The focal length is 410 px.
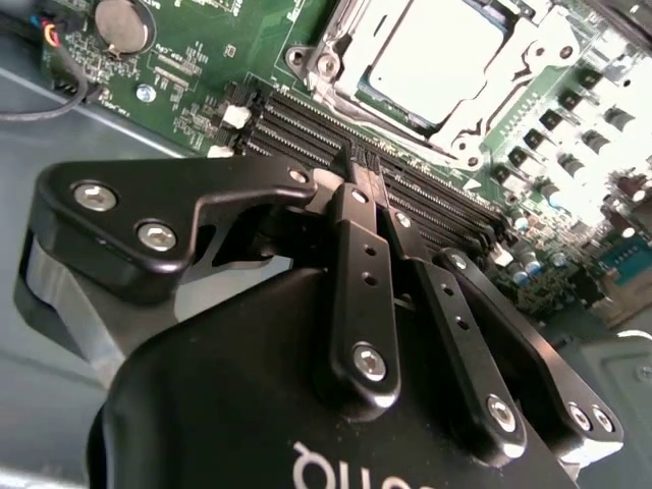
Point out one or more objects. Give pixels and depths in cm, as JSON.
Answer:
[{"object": "green board", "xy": [204, 50], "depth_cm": 17.0}, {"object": "cpu", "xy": [435, 58], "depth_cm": 16.1}]

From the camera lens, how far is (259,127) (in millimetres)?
186

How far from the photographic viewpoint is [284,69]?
0.17 metres

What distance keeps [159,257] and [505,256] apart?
18.4 cm

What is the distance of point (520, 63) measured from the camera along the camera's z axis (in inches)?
6.46

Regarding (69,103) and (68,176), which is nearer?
(68,176)

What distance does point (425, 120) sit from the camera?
0.588ft

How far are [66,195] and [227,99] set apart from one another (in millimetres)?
123

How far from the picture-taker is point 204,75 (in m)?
0.18

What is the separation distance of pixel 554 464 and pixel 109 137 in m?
0.20

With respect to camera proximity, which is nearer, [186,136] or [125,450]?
[125,450]

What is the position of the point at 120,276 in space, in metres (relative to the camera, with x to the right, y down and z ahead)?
(-0.036, 0.006, 0.071)

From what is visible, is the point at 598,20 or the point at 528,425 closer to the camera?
the point at 528,425

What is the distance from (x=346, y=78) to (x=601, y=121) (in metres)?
0.12

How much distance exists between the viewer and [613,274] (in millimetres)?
227

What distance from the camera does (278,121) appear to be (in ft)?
0.60

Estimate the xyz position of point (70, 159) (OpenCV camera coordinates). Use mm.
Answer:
(-100, -33, 159)

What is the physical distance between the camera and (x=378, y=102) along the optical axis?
0.584ft
